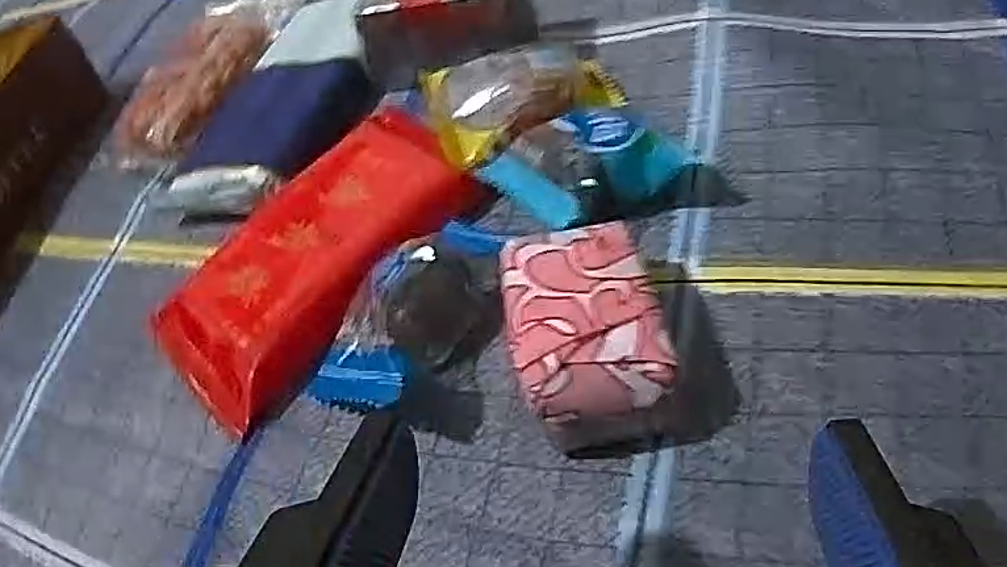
the pink pack at column 593, row 353 grasp width (cm) = 3.2
est. length of the pink pack at column 593, row 353 (cm) = 4.9
3D distance between the red pack at column 250, row 324 and the pink pack at column 593, row 353 (cm) = 10.2
